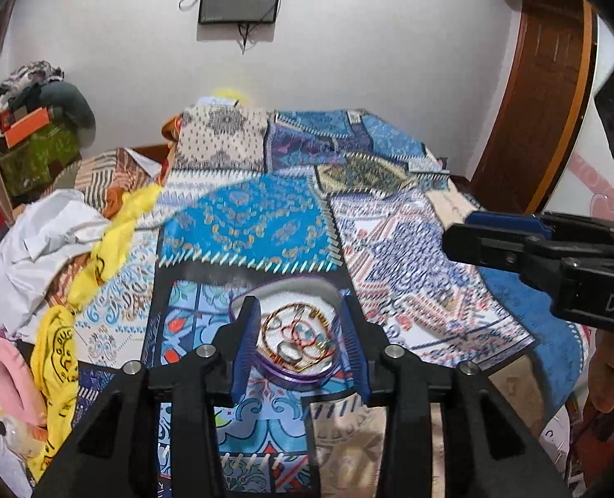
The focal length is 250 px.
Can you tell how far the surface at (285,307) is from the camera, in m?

0.220 metres

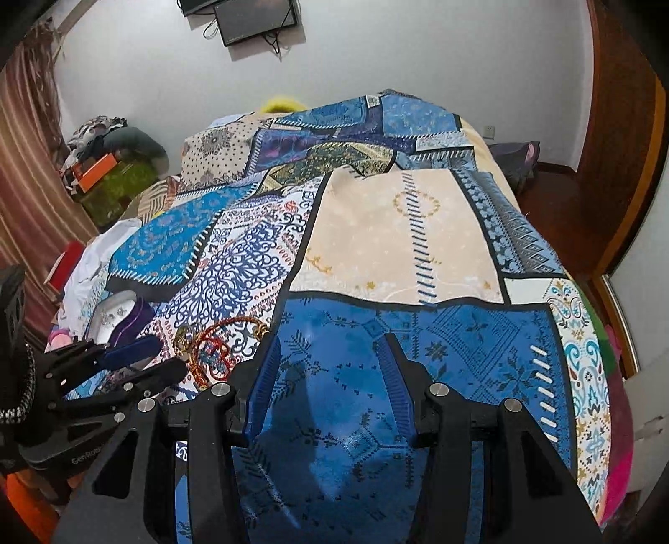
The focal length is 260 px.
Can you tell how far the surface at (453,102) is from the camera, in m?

1.093 metres

